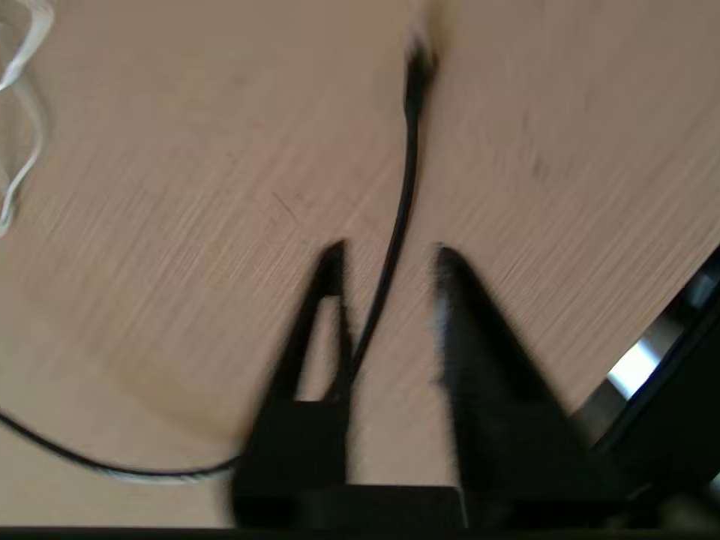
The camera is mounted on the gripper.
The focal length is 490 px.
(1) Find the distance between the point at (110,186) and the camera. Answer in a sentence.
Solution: The point at (110,186) sits about 288 mm away.
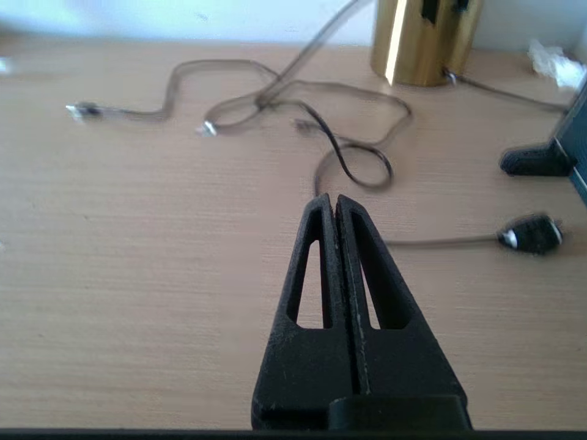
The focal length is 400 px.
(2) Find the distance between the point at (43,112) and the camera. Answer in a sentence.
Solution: The point at (43,112) sits about 441 mm away.
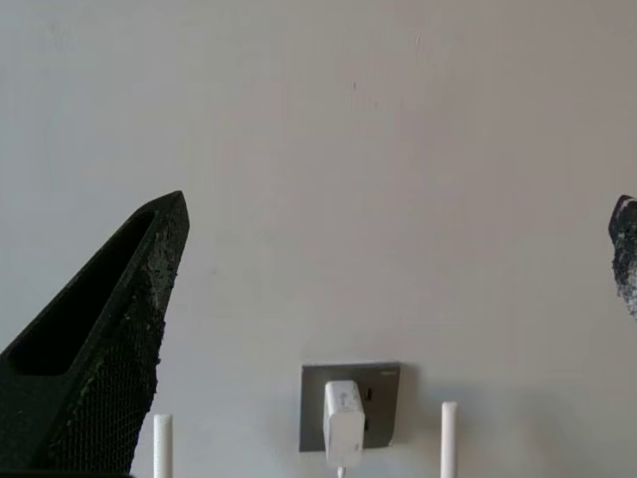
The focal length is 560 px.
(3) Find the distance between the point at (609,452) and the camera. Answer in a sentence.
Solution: The point at (609,452) sits about 532 mm away.
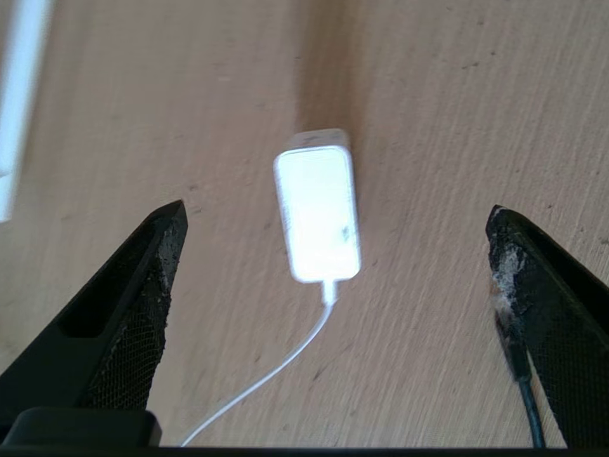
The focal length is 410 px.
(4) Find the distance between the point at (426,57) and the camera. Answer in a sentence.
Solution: The point at (426,57) sits about 197 mm away.
